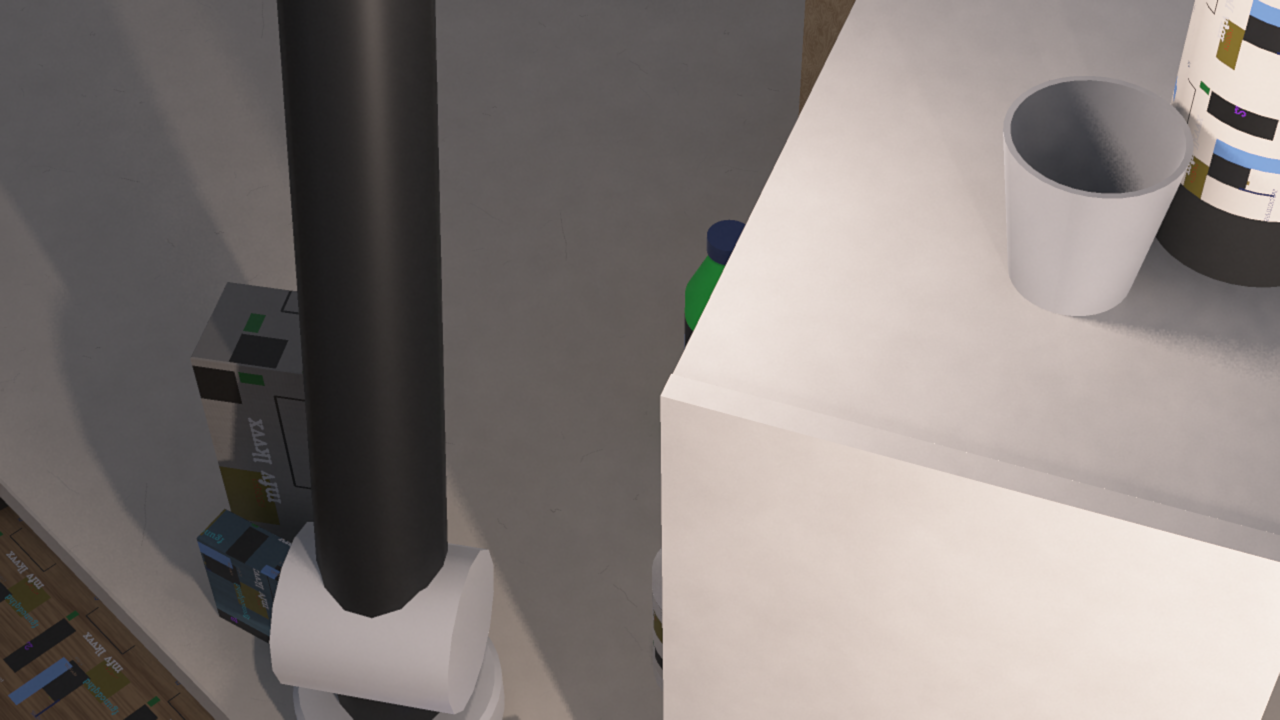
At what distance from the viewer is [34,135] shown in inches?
64.60

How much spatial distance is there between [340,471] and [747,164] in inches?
24.66

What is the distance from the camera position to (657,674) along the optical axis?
125.3cm

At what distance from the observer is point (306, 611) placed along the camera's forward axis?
3.715 feet

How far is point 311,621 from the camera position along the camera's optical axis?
1.133 m

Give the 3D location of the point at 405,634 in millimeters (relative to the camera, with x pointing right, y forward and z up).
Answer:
(-134, 1124, -157)

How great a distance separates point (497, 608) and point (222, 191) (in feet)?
1.580

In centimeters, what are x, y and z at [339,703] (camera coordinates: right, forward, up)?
(-18.6, 121.4, -21.3)

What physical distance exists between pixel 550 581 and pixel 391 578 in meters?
0.222

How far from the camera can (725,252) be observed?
127.6 cm

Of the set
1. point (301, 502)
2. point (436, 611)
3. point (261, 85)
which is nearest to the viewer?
point (436, 611)

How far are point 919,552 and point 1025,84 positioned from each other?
26.3 cm

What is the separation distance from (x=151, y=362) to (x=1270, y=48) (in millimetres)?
924

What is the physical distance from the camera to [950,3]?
1.019 m

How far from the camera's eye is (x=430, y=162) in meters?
0.992

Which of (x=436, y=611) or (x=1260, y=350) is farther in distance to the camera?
(x=436, y=611)

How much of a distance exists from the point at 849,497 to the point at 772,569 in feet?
0.240

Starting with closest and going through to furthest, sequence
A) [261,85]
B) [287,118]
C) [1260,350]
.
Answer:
[1260,350]
[287,118]
[261,85]

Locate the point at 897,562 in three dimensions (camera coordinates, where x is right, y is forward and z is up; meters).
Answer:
(0.112, 0.857, -0.088)

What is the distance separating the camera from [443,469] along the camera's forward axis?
111.2cm

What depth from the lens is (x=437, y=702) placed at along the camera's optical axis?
114.2 centimetres

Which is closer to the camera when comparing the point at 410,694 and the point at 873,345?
the point at 873,345
